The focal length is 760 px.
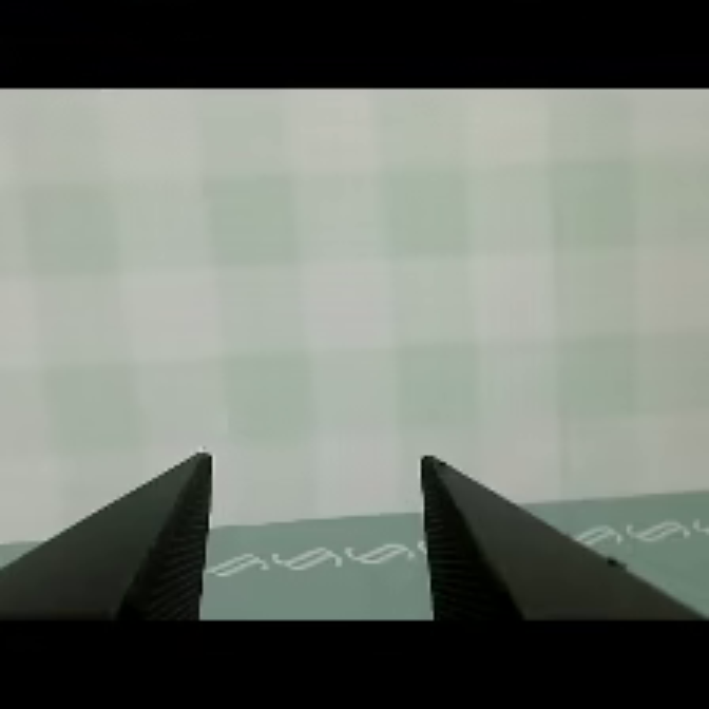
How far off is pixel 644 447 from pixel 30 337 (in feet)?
0.951

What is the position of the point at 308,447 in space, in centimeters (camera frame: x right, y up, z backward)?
(-1.0, -3.7, -35.1)

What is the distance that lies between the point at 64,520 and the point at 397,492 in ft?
0.500

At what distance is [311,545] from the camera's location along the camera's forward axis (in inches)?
14.04

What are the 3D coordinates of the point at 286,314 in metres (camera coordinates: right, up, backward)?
(-0.020, 0.023, -0.342)

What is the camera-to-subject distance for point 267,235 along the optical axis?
336 millimetres

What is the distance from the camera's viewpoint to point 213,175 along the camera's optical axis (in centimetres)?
33.1

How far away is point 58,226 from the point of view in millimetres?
327

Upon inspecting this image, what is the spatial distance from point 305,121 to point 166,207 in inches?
2.80

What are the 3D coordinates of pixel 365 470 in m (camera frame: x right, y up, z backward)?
(0.016, -0.048, -0.355)

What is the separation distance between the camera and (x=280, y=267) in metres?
0.339

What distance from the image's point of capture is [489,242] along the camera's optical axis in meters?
0.346

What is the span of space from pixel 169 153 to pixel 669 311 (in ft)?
0.791

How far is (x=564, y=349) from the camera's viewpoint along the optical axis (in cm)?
35.7

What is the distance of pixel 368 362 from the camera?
13.71 inches

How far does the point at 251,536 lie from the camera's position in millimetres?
353

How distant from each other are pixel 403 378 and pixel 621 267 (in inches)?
4.50

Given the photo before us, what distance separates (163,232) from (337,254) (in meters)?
0.077
